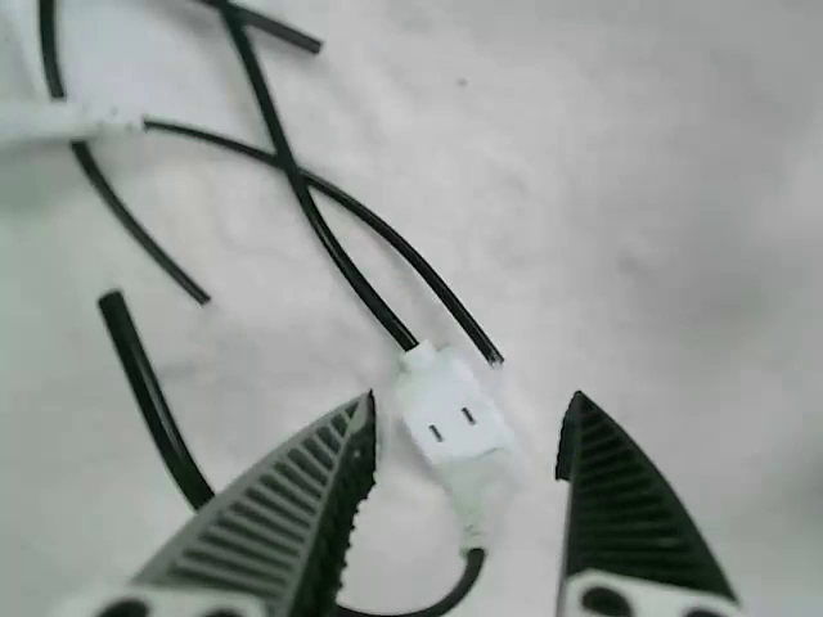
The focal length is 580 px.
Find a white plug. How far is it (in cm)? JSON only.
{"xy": [455, 423], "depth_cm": 18.6}
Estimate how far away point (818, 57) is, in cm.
16.7
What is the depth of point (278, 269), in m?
0.197
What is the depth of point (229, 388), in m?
0.211
